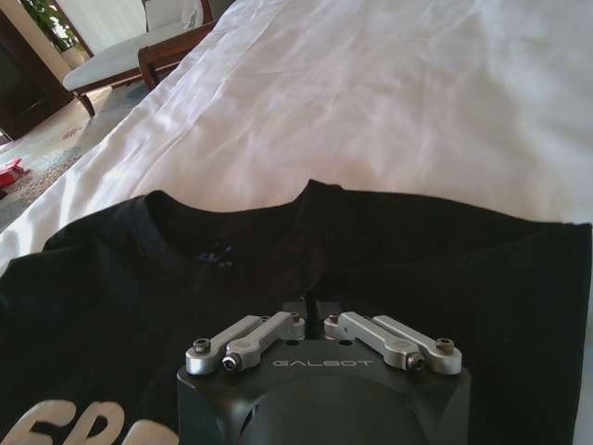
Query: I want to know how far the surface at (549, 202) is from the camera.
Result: 24.1 centimetres.
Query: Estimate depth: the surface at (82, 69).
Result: 318.0 centimetres.
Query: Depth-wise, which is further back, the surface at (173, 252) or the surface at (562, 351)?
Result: The surface at (173, 252).
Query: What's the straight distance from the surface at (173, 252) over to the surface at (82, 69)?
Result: 364.5 centimetres.
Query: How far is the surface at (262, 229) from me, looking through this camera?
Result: 31.0 centimetres.
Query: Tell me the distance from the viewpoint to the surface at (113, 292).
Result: 31.2 centimetres.
